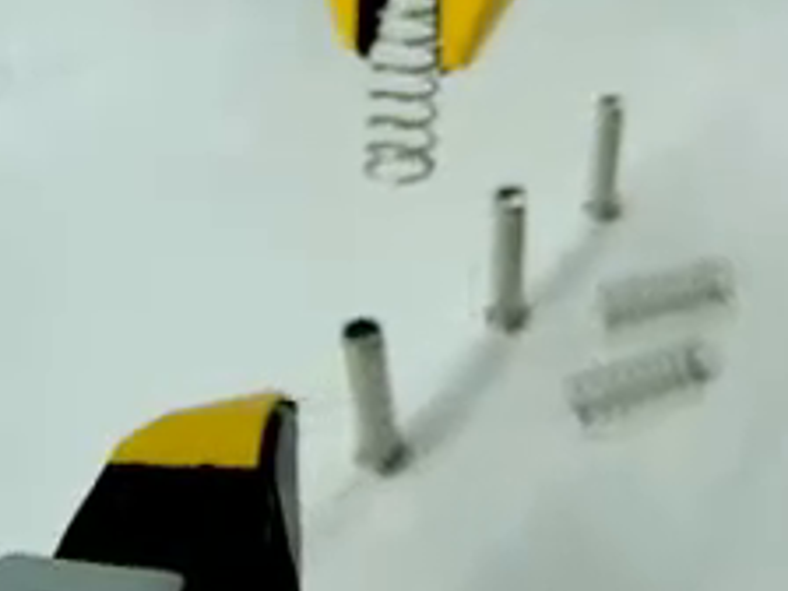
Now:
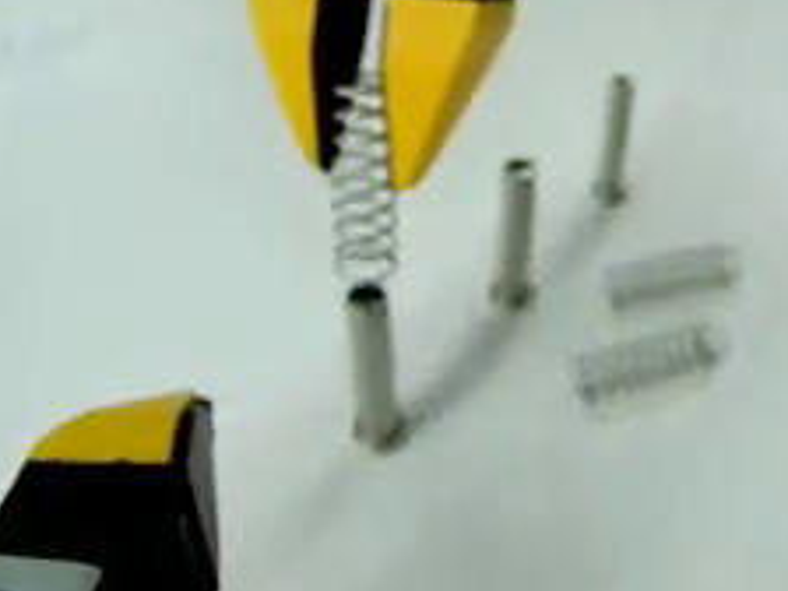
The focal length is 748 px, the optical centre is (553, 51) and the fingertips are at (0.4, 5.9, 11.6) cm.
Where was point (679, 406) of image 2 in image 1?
[673, 423]
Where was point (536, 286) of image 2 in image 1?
[531, 308]
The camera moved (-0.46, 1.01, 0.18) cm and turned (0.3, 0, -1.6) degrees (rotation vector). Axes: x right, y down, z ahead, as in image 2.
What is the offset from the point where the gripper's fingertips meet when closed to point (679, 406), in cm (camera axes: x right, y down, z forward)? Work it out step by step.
Match in image 1: (673, 423)
Lens distortion: too large to triangulate
Depth ≈ 22.4 cm
Right of the camera ≈ 4.2 cm
Down from the camera ≈ 11.7 cm
Offset = (right, down, depth) − fingertips = (4.2, 11.7, 22.4) − (0.4, 5.9, 11.6) = (3.8, 5.8, 10.8) cm
If I closed now, would that point be between the fingertips? no
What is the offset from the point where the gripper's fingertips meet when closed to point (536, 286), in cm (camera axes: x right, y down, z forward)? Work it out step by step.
Match in image 1: (531, 308)
Lens distortion: small
Without the rotation = (531, 308) rotated by (-0.3, 0, 1.6) degrees = (524, 312)
Parallax in y = 312 − 286 = 26 px
Pixels from centre = 312 − 51 = 261 px
Depth = (focal length × move down − pixels from centre × move ahead) ÷ parallax = (748 × 1.01 − 261 × 0.18) ÷ 26 = (755.48 − 46.98) ÷ 26 = 708.5 ÷ 26 = 27.2 cm
Right of the camera ≈ -0.6 cm
Down from the camera ≈ 8.9 cm
Offset = (right, down, depth) − fingertips = (-0.6, 8.9, 27.2) − (0.4, 5.9, 11.6) = (-1.0, 3.0, 15.6) cm
If I closed now, would that point be between the fingertips? no
